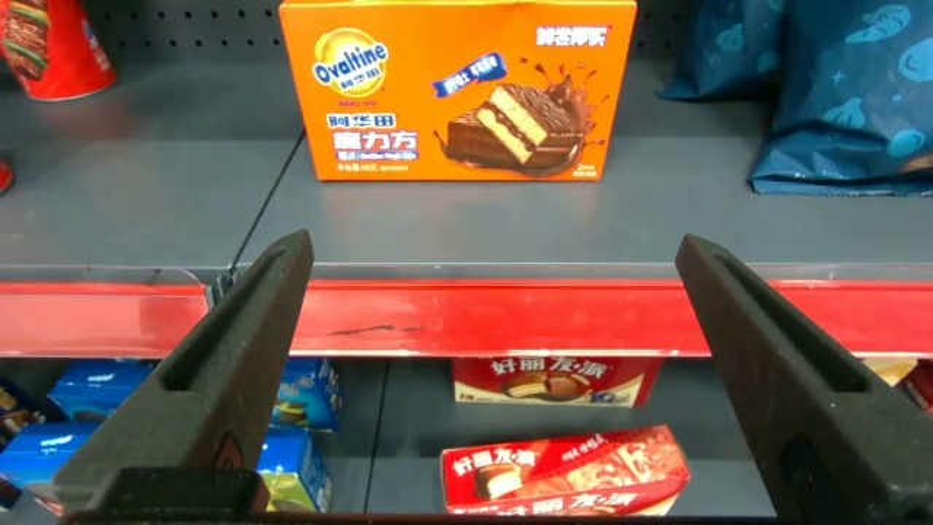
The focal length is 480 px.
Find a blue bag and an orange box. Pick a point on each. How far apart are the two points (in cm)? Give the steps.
Blue bag: at (844, 73), depth ≈ 27.2 cm
Orange box: at (459, 88), depth ≈ 27.2 cm
Difference across the image ≈ 22.3 cm
Depth difference = 27.2 − 27.2 = 0.0 cm
Total distance = √(difference across the image² + depth difference²) = √(22.3² + 0.0²) = 22.3 cm
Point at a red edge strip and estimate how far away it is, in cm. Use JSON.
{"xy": [467, 317], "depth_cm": 24.6}
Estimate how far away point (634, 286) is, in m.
0.24
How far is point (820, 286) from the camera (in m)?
0.24
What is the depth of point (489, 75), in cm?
26.8
